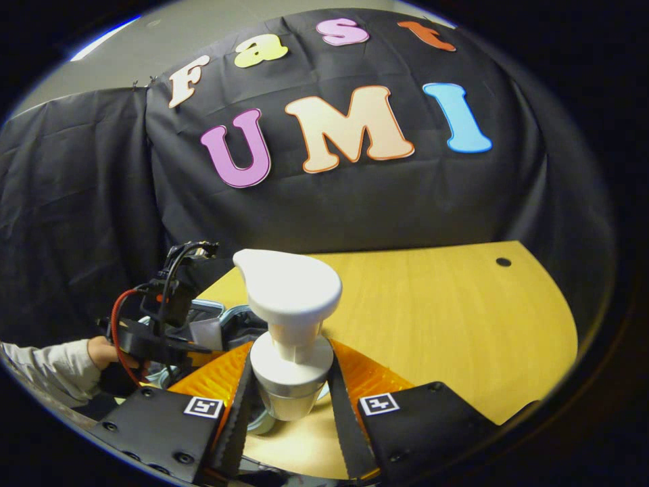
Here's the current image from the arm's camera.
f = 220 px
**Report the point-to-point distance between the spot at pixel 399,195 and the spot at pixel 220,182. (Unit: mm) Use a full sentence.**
The spot at pixel 399,195 and the spot at pixel 220,182 sit about 694 millimetres from each other.

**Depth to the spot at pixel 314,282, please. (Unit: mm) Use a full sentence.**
From where the picture was taken, the spot at pixel 314,282 is about 89 millimetres away.

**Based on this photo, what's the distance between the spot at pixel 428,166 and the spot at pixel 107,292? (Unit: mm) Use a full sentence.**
The estimated distance from the spot at pixel 107,292 to the spot at pixel 428,166 is 1539 millimetres.

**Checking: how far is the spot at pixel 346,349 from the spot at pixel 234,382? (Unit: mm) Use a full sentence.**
Between the spot at pixel 346,349 and the spot at pixel 234,382, the distance is 70 millimetres.

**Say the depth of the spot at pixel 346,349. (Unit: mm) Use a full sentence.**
The estimated depth of the spot at pixel 346,349 from the camera is 120 millimetres.

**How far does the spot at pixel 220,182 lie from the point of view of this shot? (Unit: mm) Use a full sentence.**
The distance from the camera to the spot at pixel 220,182 comes out to 786 millimetres.

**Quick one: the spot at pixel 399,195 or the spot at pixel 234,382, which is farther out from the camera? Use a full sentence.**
Between the spot at pixel 234,382 and the spot at pixel 399,195, the object deeper in the scene is the spot at pixel 399,195.

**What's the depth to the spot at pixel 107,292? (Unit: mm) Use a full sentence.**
The distance from the camera to the spot at pixel 107,292 is 630 millimetres.

